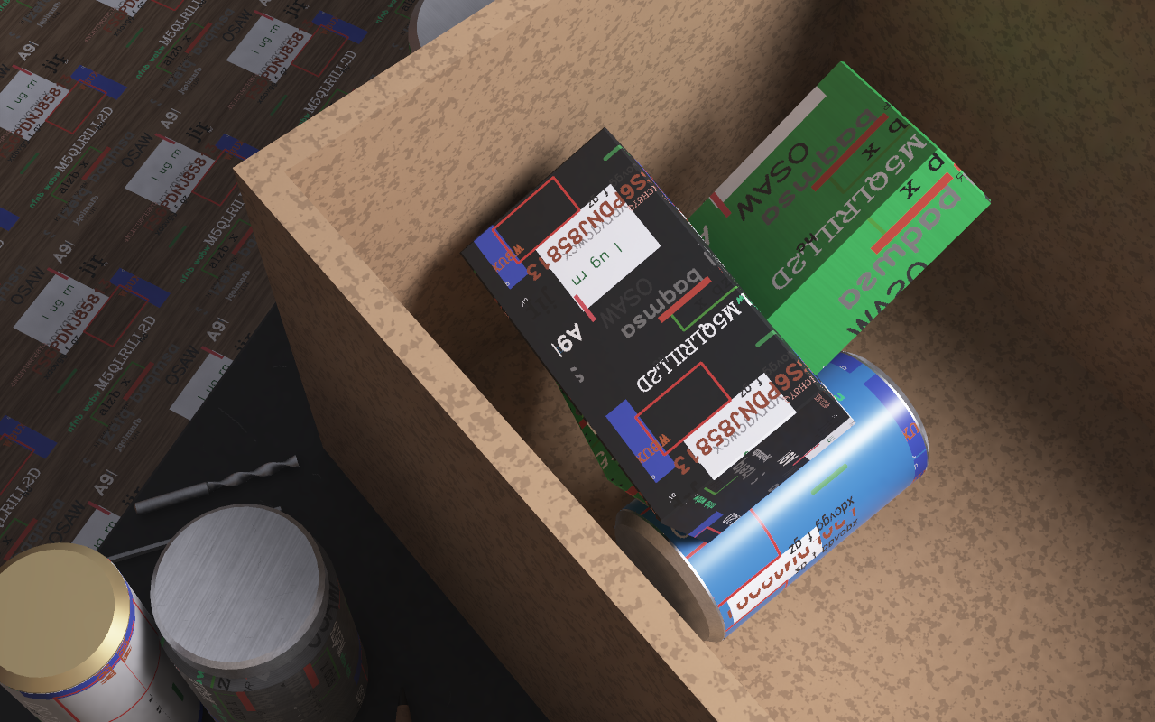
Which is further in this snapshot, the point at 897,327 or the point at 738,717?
the point at 897,327

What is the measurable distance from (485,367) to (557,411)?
0.129 feet

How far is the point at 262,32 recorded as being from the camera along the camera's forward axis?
1886 mm

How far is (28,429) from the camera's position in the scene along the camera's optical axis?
165.4 centimetres

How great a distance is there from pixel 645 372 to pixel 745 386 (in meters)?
0.038

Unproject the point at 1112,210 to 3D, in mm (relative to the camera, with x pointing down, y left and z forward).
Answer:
(-60, -215, 659)

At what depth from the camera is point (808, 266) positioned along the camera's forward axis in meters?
0.599

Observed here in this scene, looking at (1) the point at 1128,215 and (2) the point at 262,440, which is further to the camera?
(2) the point at 262,440

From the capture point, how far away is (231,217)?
1.770 metres

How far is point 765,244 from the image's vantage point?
623mm

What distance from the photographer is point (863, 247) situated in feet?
1.955

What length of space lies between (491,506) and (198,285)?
50.21 inches

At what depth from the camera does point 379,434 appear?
1.967 ft

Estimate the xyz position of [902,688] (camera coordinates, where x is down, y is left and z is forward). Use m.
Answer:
(0.134, -0.134, 0.675)

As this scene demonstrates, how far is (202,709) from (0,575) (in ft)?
0.447

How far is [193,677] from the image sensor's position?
0.574m

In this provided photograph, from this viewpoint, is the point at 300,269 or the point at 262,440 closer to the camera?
the point at 300,269
